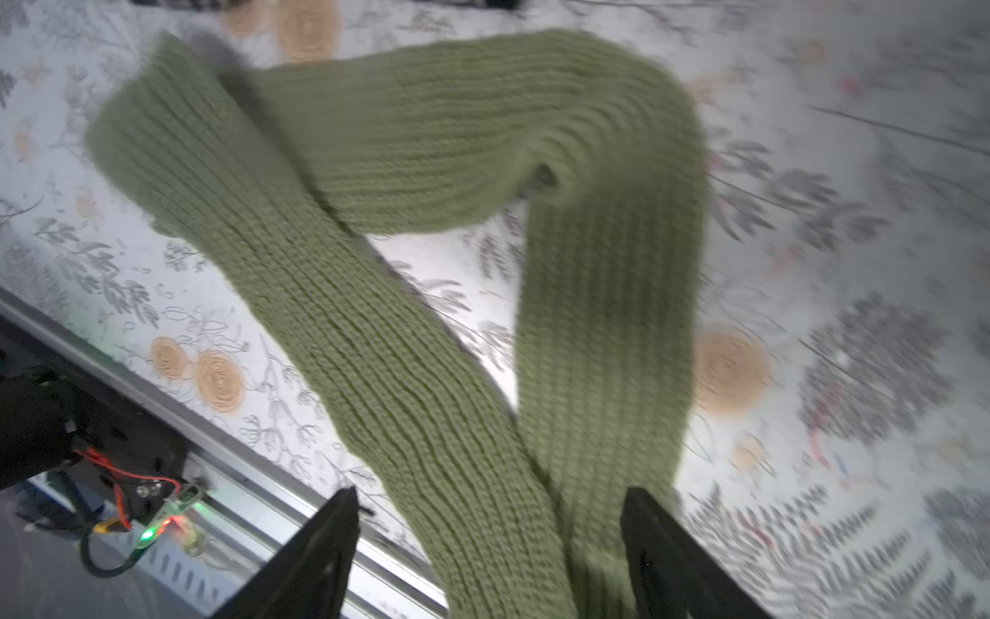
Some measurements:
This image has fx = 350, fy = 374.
gap between jaw tips and the olive green knit scarf? Use a full sentence.
Answer: Distance from the claw tips to the olive green knit scarf is estimated at 16.0 cm.
